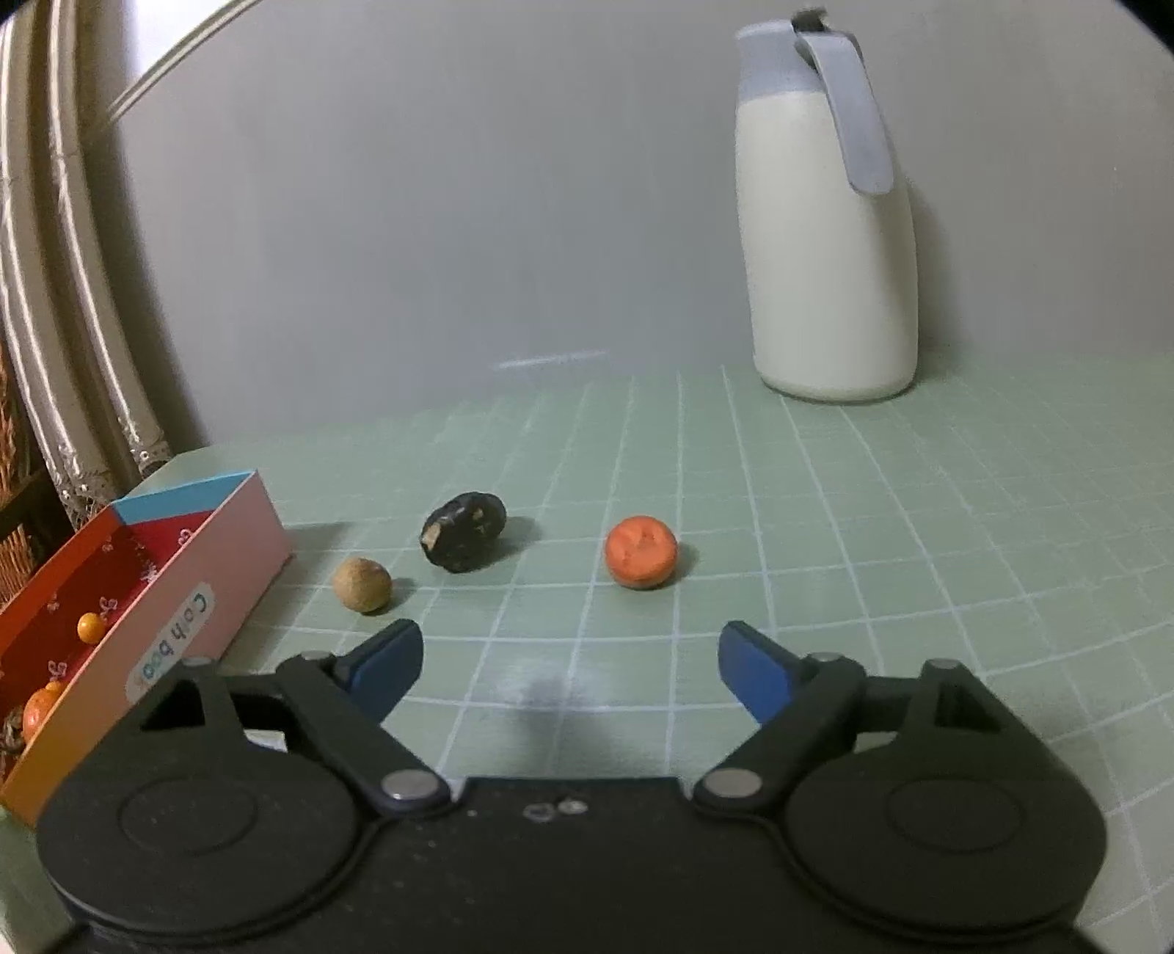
In the frame, is the tan round fruit at x=360, y=584 to the right or to the left of the box at x=177, y=564?
Answer: Right.
What horizontal direction, left or right, takes the orange fruit at x=642, y=548 to the tan round fruit at x=360, y=584 in this picture?
Answer: Left.
What is the camera-frame offset (left/right, up/down, forward/back) of the box at x=177, y=564 relative to the dark fruit at x=458, y=534? Report lengths in cm.
Answer: Left by 13.3 cm, down by 1.4 cm, back by 4.2 cm.
Would the dark fruit at x=458, y=534 be narrow enough for fingers opened to 2 cm?
Answer: No.
